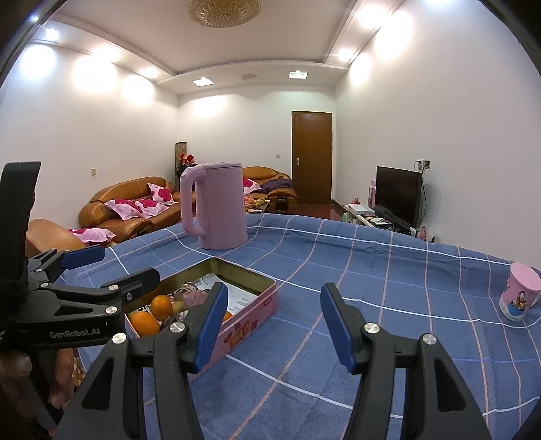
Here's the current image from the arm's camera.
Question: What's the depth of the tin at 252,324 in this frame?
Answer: approx. 0.25 m

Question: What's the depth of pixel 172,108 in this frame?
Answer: approx. 3.65 m

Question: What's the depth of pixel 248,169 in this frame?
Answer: approx. 3.97 m

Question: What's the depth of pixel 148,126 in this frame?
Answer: approx. 2.94 m

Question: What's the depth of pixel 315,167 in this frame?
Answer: approx. 4.28 m

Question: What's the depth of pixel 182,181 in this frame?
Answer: approx. 0.42 m

